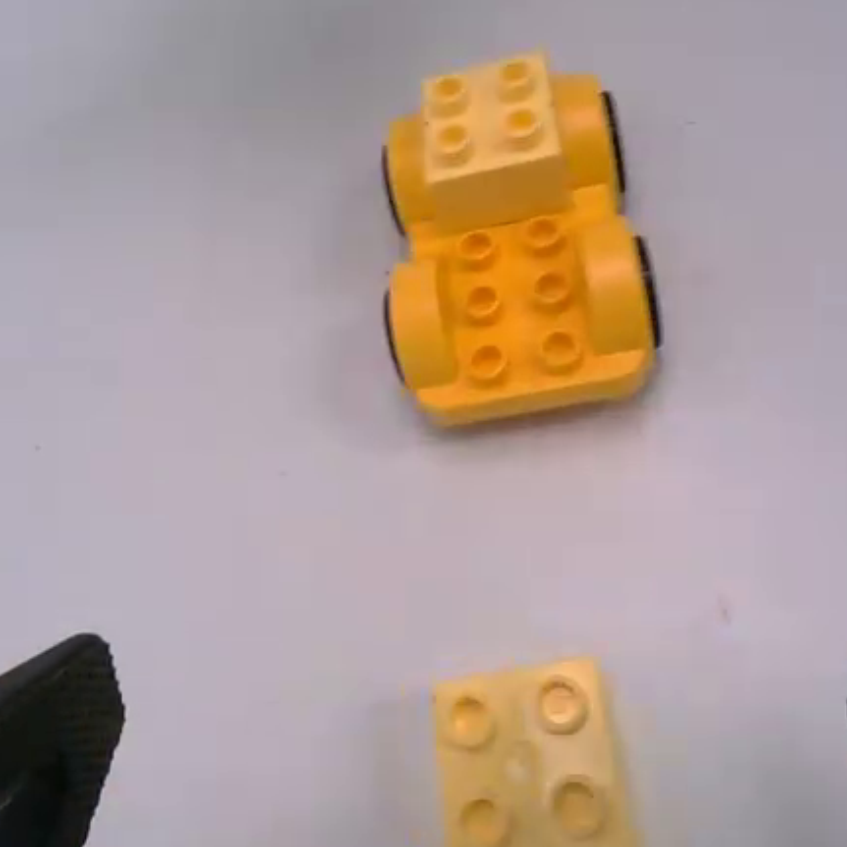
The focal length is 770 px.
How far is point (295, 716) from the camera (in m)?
0.17
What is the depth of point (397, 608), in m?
0.17
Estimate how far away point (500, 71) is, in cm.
18.3
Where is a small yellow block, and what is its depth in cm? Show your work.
Position in the image: (531, 771)
Endpoints: (440, 775), (618, 758)
Apparent span = √((618 - 440)² + (775 - 758)²) = 179 px
Actual span ≈ 3.2 cm
Depth = focal length × actual span / apparent span = 770 × 3.2 / 179 = 13.8 cm
